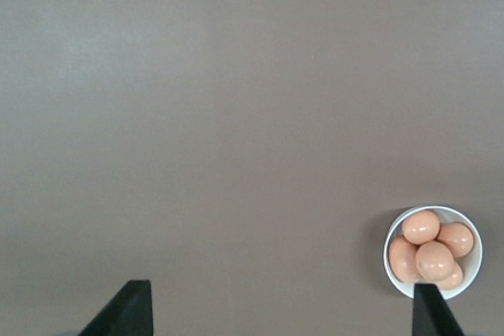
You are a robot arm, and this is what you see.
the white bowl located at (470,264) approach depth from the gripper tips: 350 millimetres
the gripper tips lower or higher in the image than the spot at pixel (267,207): lower
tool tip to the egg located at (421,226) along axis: 341 millimetres
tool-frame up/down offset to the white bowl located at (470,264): down by 141 millimetres
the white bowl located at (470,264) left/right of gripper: right
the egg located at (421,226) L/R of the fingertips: right
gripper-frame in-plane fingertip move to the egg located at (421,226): right by 136 millimetres / down by 91 millimetres
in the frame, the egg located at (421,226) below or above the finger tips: above
